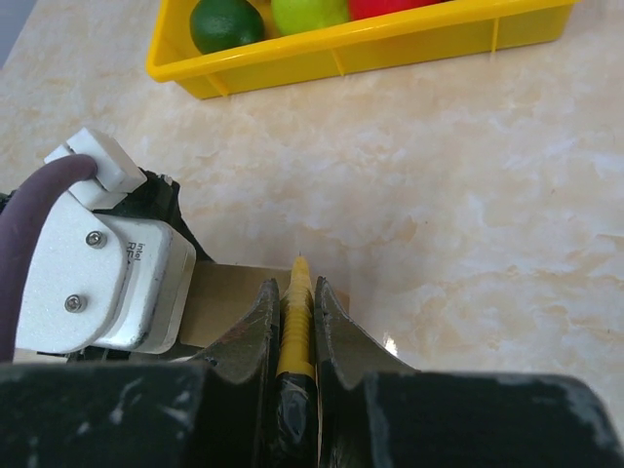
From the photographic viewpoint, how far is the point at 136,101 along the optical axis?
1.490 ft

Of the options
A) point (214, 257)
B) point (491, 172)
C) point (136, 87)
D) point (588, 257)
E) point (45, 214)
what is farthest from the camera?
point (136, 87)

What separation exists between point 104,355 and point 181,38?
348 millimetres

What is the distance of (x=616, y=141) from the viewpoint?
0.853 feet

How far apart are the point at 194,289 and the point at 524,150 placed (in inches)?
9.95

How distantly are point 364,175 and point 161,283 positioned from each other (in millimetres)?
230

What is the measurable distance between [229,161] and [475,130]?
224 millimetres

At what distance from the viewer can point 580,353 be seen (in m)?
0.235

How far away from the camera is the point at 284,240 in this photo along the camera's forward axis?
33.1 cm

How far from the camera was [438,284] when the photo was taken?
0.276m

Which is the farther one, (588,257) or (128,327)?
(588,257)

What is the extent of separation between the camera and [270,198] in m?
0.348

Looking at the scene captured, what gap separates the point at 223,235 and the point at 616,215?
0.991ft

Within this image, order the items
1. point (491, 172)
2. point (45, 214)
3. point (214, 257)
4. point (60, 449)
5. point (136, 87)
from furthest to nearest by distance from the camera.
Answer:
point (136, 87) → point (214, 257) → point (491, 172) → point (45, 214) → point (60, 449)

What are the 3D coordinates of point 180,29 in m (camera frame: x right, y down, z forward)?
(-0.136, -0.215, 0.391)

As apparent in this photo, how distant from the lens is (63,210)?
0.395 ft

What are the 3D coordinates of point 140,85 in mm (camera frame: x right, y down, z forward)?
(-208, -185, 461)

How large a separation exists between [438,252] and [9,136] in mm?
597

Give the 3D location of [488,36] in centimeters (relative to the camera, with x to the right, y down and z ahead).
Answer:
(13.6, -15.4, 28.9)

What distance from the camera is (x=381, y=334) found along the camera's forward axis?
281 mm

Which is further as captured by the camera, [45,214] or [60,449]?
[45,214]

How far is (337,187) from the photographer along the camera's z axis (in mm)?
327

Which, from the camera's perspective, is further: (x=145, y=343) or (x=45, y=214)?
(x=145, y=343)
